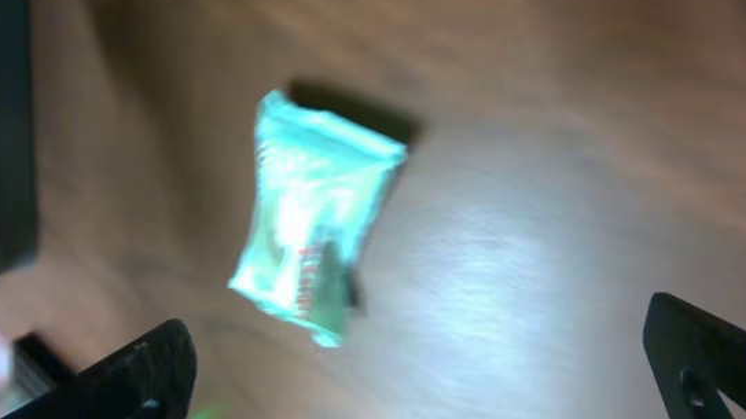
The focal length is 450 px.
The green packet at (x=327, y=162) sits 13 cm from the gripper's fingertips.
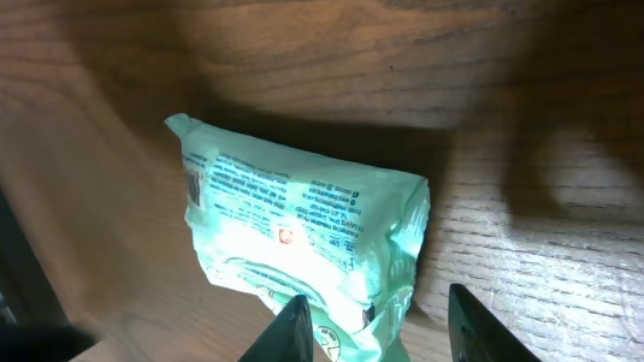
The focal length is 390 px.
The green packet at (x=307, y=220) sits 4 cm from the gripper's fingertips.
